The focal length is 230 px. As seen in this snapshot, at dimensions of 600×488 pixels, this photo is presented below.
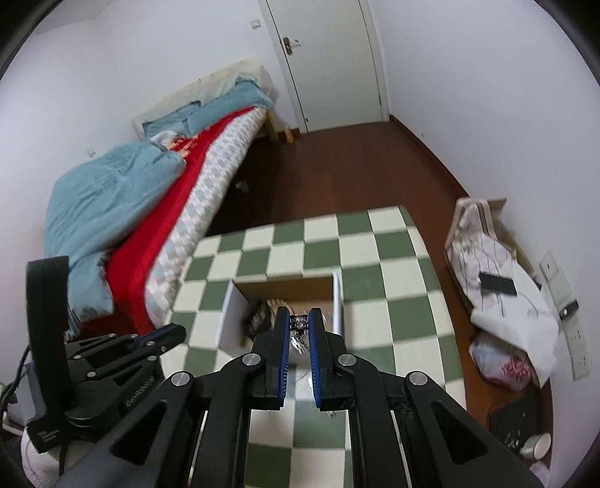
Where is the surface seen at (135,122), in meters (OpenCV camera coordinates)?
(-1.878, -1.524, 1.831)

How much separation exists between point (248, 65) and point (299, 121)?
793mm

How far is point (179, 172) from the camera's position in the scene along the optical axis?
0.881 m

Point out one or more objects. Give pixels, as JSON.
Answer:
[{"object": "bright metal chain", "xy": [299, 322]}]

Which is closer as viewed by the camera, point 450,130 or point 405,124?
point 450,130

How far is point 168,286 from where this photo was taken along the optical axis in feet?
1.762

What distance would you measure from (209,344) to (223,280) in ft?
0.492

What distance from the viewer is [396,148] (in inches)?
62.05

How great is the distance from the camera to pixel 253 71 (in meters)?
1.571

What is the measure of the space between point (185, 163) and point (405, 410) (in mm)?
1166

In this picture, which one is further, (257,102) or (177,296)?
(257,102)

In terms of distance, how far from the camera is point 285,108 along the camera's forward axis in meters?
1.944

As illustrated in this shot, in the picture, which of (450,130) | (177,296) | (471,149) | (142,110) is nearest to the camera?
(177,296)

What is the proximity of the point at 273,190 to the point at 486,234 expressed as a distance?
1.305 m

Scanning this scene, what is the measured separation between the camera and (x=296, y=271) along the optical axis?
462 mm

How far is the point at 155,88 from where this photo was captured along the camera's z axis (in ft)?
5.267

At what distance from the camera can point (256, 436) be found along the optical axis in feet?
0.886

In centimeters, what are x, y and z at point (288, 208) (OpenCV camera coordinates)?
(-5.8, -27.8, 136.1)
